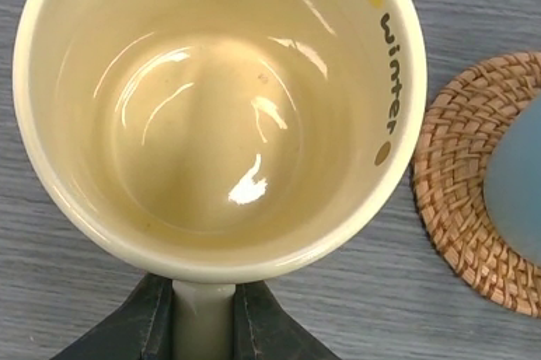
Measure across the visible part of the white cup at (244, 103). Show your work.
Physical size ~ 7.3 cm
Edges: (65, 213), (411, 2)
Size in the image = sqrt((411 - 65)**2 + (213 - 2)**2) = 405 px
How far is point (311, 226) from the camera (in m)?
0.110
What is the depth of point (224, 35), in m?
0.138
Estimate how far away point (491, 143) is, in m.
0.212
